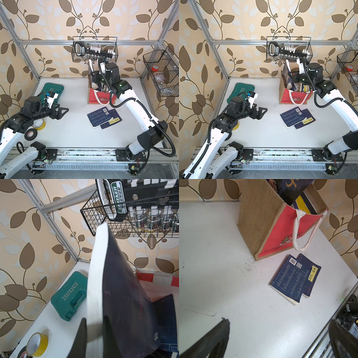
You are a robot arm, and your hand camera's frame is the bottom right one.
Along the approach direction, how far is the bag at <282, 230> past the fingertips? Close to 27.8cm.
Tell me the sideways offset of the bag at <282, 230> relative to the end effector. Roughly 1.0cm to the right.
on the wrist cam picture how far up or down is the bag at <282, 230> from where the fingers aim 4.5cm up in the tool frame.
